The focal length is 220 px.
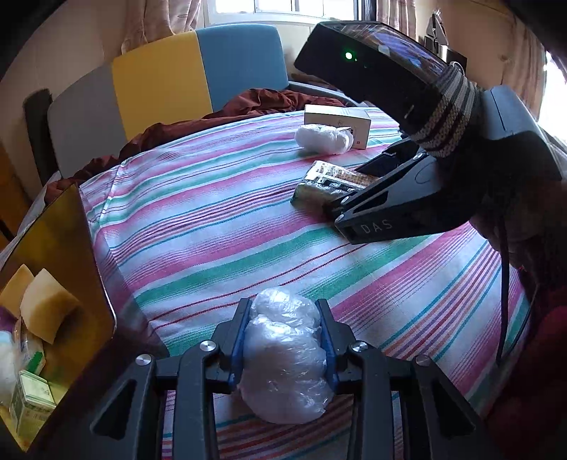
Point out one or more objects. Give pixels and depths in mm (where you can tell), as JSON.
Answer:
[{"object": "striped cloth", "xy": [212, 219], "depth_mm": 189}, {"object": "open dark red box", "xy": [60, 268]}]

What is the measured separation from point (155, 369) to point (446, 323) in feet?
0.56

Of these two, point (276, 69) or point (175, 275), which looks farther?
point (276, 69)

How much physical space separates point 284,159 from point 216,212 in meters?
0.12

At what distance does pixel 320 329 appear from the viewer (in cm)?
9.4

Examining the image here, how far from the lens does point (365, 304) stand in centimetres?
13.0

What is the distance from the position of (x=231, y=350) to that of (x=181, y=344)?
0.201 feet

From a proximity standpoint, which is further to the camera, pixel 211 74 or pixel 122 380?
pixel 211 74

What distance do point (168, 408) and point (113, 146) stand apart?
964 mm

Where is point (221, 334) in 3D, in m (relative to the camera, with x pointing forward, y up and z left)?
(0.085, -0.037, 0.026)

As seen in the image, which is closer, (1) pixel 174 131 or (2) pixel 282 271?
(2) pixel 282 271

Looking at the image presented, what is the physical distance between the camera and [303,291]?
13.9 cm

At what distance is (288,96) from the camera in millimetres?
599

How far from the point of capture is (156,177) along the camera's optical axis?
250mm

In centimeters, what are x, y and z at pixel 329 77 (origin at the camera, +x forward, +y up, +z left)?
(6.6, 6.9, -1.9)

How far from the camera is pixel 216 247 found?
0.17 meters

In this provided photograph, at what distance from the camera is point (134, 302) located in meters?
0.12

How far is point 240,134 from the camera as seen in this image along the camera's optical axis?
0.33 meters
